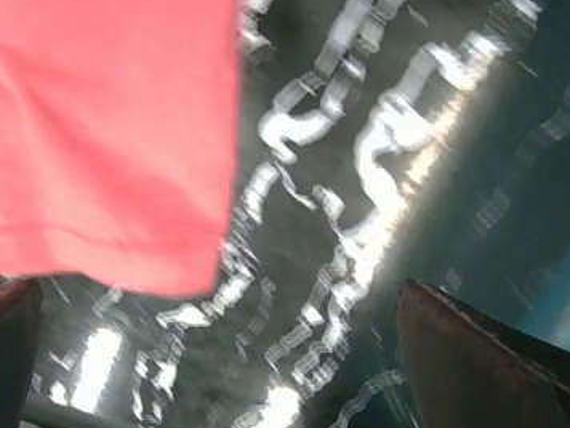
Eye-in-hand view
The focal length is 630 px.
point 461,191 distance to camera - 273mm.
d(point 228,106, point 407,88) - 70mm.
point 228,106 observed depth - 246mm.
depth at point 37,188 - 243mm.
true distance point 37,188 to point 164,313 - 86mm.
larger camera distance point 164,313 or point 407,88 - Point 164,313.
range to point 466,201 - 275mm.
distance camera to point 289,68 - 243mm.
